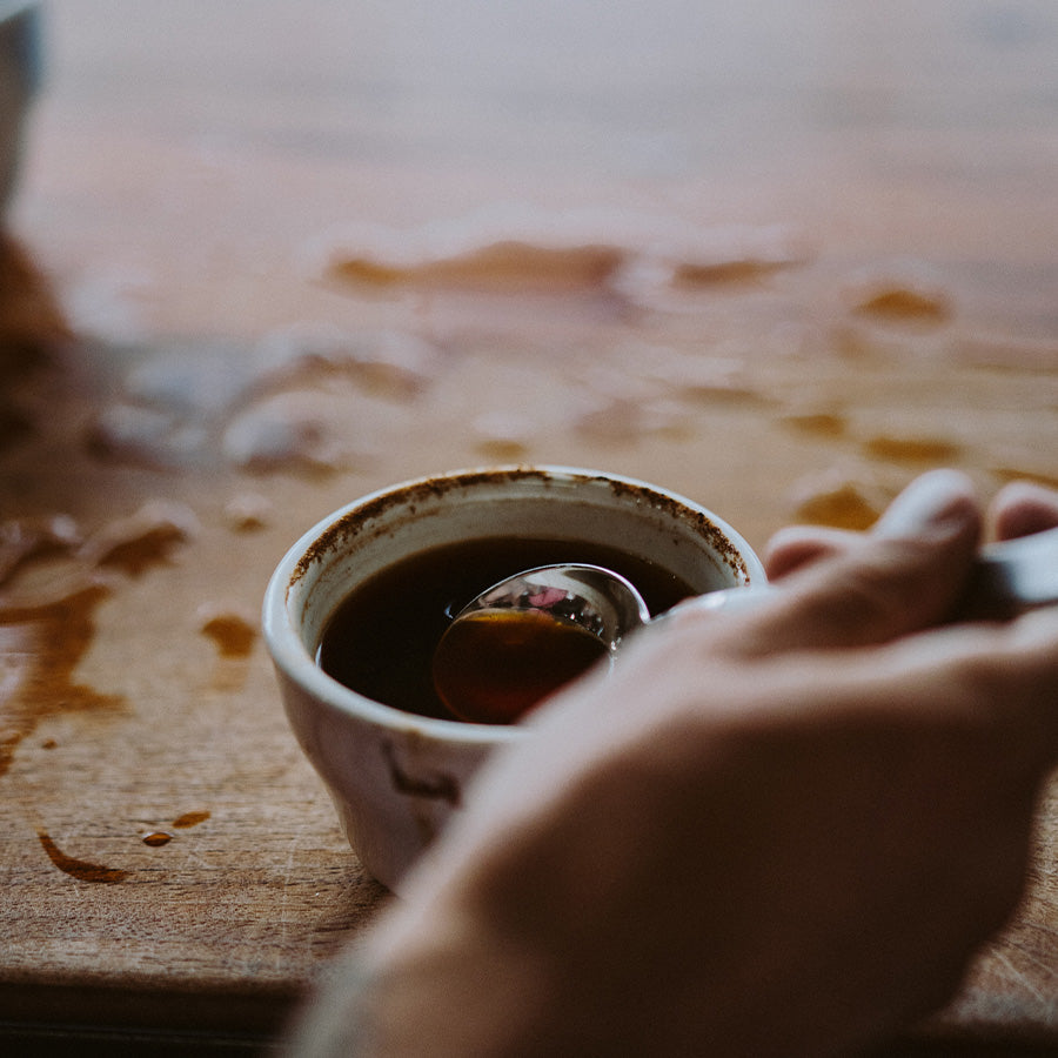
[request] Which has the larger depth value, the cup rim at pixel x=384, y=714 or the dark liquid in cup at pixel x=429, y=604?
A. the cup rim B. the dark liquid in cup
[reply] B
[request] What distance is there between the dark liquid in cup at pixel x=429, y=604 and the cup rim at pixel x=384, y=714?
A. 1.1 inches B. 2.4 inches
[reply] B
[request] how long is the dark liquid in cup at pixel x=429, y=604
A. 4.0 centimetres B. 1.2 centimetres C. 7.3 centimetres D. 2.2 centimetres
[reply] C
